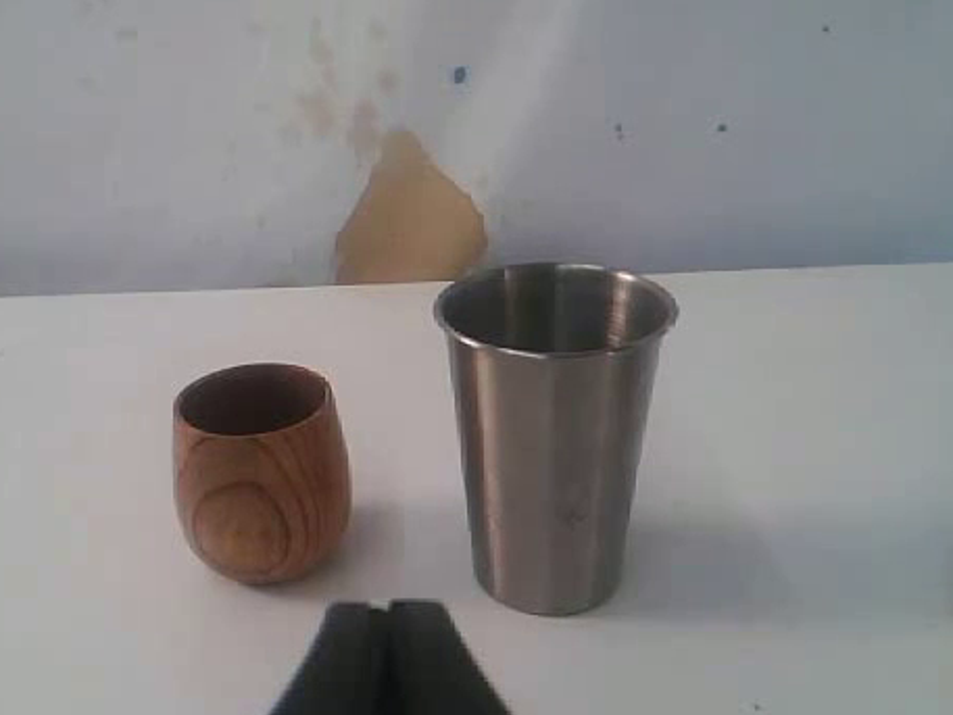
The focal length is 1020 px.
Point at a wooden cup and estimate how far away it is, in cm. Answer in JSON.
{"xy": [257, 436], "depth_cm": 39.2}
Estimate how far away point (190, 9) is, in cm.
65.0
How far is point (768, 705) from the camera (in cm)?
36.7
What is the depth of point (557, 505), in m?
0.382
